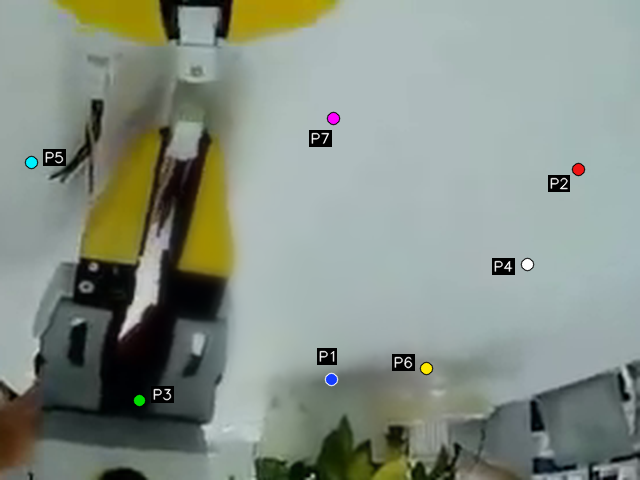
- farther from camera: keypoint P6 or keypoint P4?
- keypoint P6
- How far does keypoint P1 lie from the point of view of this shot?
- 70.9 cm
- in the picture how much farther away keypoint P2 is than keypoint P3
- 5.7 cm
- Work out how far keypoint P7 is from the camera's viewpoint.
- 21.2 cm
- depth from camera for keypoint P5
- 21.3 cm
